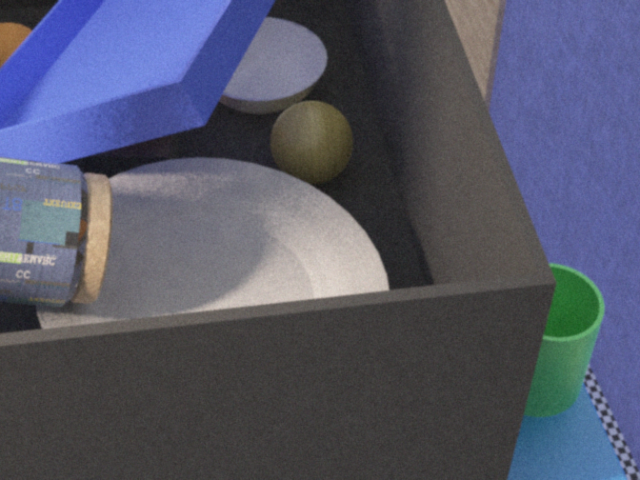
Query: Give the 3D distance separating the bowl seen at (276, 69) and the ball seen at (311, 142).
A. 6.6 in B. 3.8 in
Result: A. 6.6 in
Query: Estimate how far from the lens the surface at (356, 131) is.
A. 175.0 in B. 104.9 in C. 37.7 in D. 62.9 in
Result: C. 37.7 in
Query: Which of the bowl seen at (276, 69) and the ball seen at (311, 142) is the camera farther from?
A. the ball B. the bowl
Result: B. the bowl
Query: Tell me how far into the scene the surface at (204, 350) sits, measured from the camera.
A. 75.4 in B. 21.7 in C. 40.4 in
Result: B. 21.7 in
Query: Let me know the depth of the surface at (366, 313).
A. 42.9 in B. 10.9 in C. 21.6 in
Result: C. 21.6 in
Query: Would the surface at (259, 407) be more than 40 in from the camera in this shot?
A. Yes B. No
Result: B. No
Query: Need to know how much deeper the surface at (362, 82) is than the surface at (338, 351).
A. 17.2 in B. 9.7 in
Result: A. 17.2 in
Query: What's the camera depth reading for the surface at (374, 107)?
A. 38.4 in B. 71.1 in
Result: A. 38.4 in
